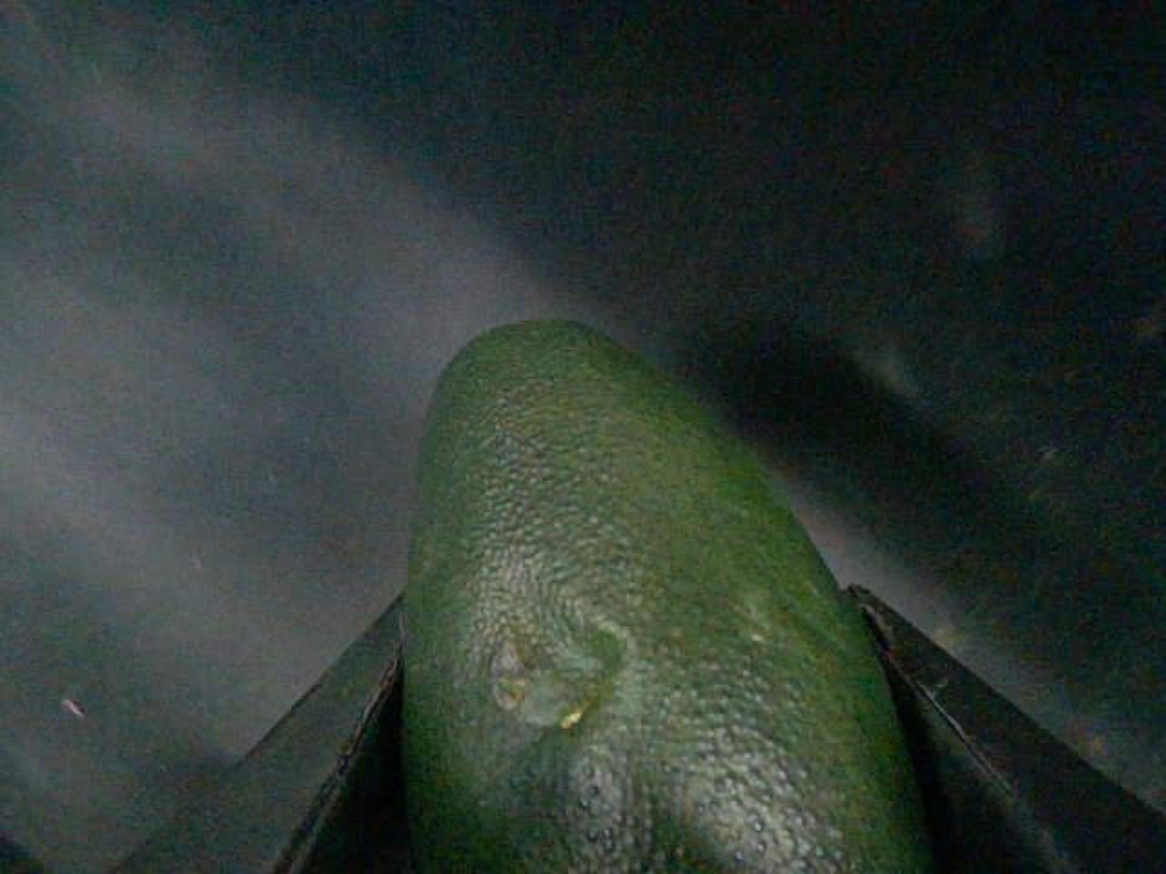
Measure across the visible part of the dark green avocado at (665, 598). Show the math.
Physical span ≈ 4.5 cm
Edges: (405, 598), (842, 598)
Span in the image = 842 - 405 = 437 px
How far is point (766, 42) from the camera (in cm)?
15.2
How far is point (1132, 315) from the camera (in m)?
0.149
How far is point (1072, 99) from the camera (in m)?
0.149
